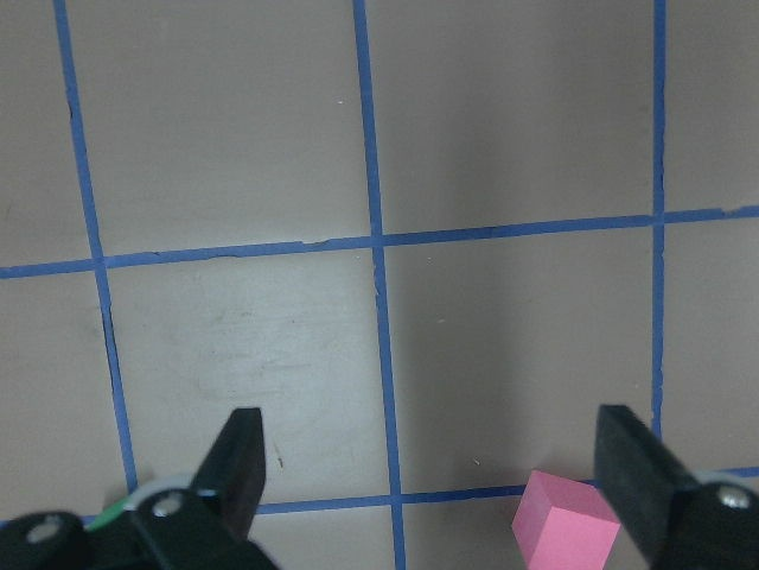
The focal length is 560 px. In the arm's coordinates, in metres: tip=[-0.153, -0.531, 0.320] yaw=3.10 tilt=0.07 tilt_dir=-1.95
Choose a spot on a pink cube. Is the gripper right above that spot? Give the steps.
Pink cube: at (565, 527)
Spot straight below the gripper: (402, 277)
Gap right in the picture ≈ 0.126 m
Gap up in the picture ≈ -0.199 m
Picture right, in the arm's axes = (cos(yaw), sin(yaw)) = (cos(3.10), sin(3.10)) = (-0.999, 0.042)
Picture up, in the arm's axes = (-sin(yaw), cos(yaw)) = (-0.042, -0.999)
Move = gap right × picture right + gap up × picture up = 0.126 × (-0.999, 0.042) + (-0.199) × (-0.042, -0.999) = (-0.118, 0.204) m
Goal = tip + move = (-0.153, -0.531) + (-0.118, 0.204) = (-0.271, -0.327) m
Distance to move = √((-0.118)² + 0.204²) = 0.236 m
Lined up (within 0.02 m)? 0.236 ≥ 0.02, so no
